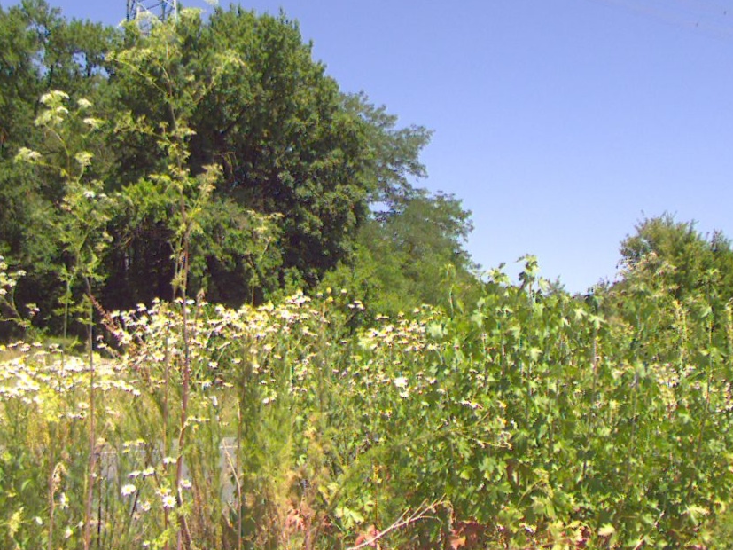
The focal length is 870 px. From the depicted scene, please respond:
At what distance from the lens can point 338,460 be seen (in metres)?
3.34

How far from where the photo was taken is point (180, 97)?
199 centimetres

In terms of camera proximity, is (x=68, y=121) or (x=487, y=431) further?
(x=487, y=431)

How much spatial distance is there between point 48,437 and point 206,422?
19.7 inches

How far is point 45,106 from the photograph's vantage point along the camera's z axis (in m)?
2.02

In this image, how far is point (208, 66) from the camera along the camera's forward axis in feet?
6.17

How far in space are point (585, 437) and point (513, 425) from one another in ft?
1.95

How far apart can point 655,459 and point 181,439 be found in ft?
4.96

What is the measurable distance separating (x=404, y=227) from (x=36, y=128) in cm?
5732

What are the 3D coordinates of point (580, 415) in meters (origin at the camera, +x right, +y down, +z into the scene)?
(0.68, 0.45, 2.98)

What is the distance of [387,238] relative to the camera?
58985 mm

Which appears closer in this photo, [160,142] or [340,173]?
[160,142]

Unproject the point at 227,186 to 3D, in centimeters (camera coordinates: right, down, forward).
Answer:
(-756, -456, 4680)

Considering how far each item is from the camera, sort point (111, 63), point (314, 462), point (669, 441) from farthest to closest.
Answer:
1. point (314, 462)
2. point (669, 441)
3. point (111, 63)

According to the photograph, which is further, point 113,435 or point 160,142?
point 113,435

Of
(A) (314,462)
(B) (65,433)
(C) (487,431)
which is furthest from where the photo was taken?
(A) (314,462)

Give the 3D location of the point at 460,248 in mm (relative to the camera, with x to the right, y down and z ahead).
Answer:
(6617, -1809, 67378)

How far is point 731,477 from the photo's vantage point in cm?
323

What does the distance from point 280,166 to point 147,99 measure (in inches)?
1899

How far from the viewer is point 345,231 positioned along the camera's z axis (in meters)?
54.2

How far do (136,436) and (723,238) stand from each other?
1850 inches

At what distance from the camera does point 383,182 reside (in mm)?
65110

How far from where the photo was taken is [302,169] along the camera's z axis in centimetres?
5159
